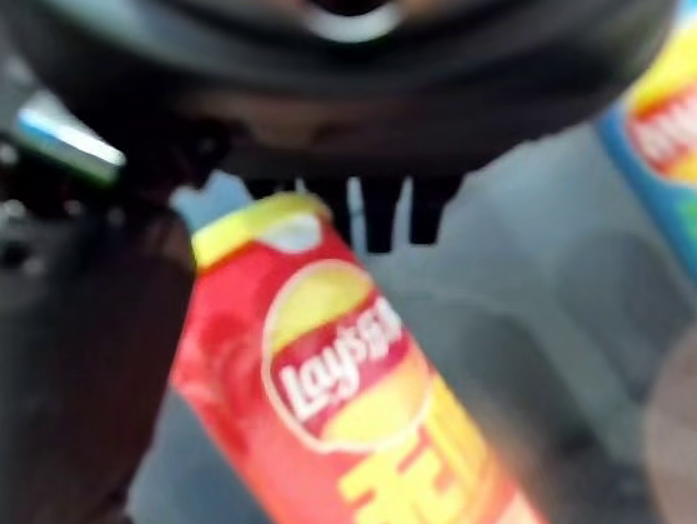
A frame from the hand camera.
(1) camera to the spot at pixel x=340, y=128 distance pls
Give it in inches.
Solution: 2.6 in or so.
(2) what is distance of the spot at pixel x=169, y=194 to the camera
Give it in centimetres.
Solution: The depth is 7.2 cm.
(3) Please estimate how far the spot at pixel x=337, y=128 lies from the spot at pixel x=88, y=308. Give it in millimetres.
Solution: Estimated: 57 mm.
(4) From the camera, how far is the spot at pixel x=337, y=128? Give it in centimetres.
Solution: The camera is 6.5 cm from the spot at pixel x=337, y=128.
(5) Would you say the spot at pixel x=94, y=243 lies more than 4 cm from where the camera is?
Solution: yep
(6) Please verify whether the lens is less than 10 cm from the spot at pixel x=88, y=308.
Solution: yep
